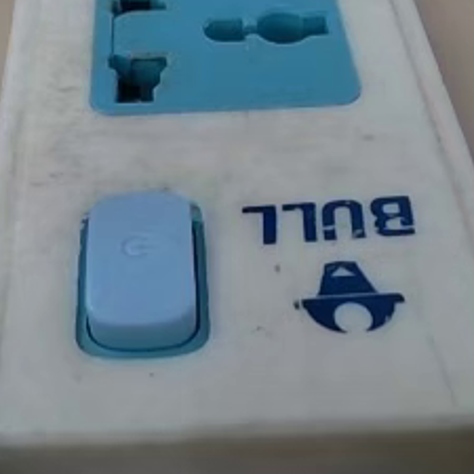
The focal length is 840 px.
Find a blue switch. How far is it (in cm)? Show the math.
Location: (142, 281)
Edges: (83, 272), (196, 272)
Span in pixels = 196 - 83 = 113 px
Real span ≈ 1.1 cm
Distance = focal length × real span / span in pixels = 840 × 1.1 / 113 = 8.2 cm
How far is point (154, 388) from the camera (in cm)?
7.3
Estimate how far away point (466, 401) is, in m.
0.071
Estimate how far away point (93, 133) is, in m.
0.093
